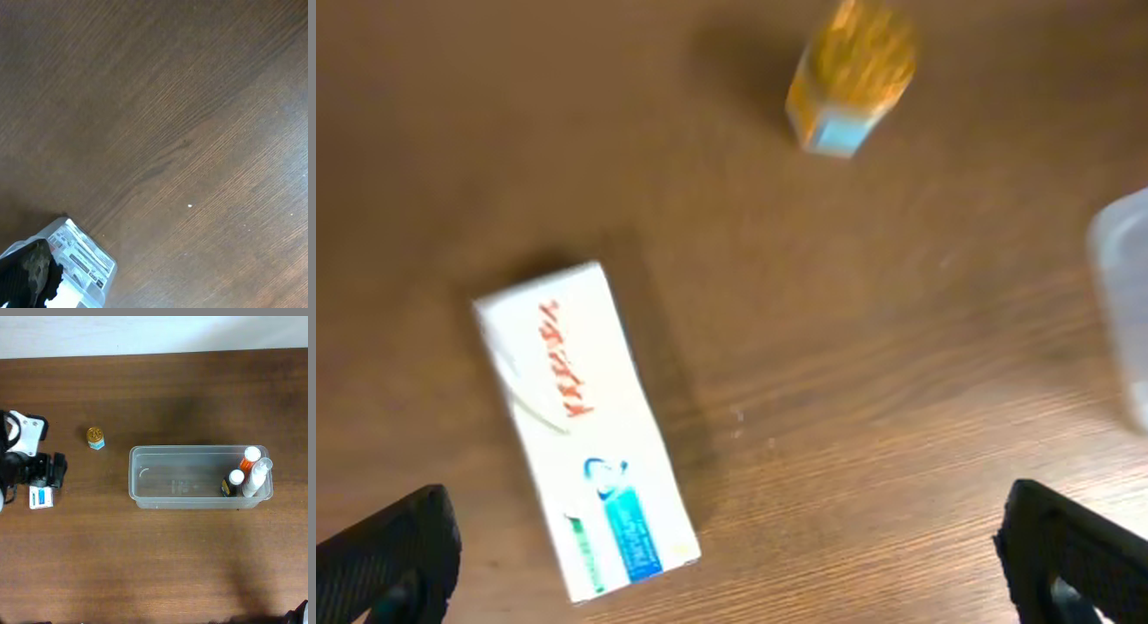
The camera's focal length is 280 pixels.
(1) how far is the white printed scrap at 80,262 away from the gripper tips
Solution: roughly 30.4 centimetres
